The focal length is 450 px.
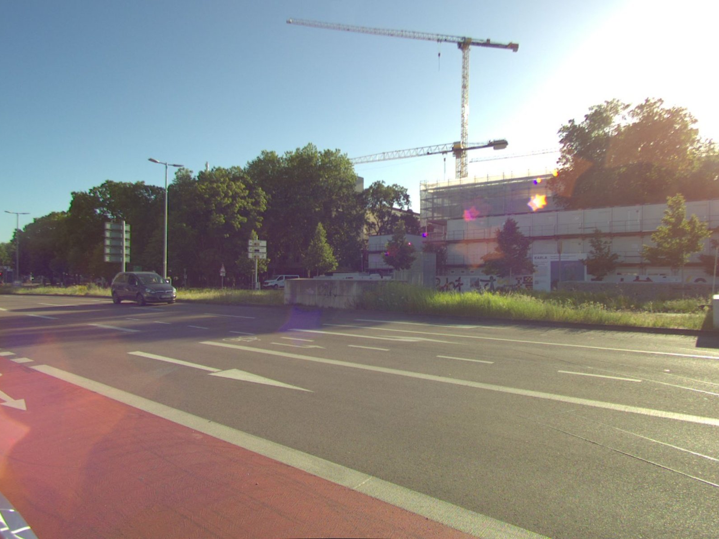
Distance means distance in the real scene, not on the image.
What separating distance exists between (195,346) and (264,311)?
28.3 ft

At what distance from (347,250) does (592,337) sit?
68.0m

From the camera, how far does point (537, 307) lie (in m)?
13.0

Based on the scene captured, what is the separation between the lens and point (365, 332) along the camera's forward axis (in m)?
11.3

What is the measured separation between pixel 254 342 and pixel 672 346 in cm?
822

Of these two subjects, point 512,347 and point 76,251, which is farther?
point 76,251

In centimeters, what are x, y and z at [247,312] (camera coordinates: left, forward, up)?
(444, 1757, -166)

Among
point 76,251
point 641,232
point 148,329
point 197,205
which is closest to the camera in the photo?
point 148,329

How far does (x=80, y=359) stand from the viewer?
8.00 m

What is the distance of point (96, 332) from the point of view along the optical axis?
11743mm

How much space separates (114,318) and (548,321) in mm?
14495

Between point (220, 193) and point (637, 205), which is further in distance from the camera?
point (220, 193)

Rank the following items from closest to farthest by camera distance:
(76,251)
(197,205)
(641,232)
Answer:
(641,232) < (197,205) < (76,251)

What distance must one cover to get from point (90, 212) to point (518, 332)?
85184 millimetres

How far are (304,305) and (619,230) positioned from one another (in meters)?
38.1

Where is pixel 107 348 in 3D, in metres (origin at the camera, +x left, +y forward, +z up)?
(5.26, 9.11, -1.60)

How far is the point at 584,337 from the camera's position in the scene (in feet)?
32.9

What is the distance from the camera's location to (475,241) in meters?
52.6

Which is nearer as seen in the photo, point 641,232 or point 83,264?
point 641,232

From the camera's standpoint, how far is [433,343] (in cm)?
922

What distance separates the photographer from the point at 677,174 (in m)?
52.1

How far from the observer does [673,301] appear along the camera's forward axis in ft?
82.3

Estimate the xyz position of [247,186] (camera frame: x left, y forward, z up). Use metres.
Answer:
(17.41, 68.51, 12.51)
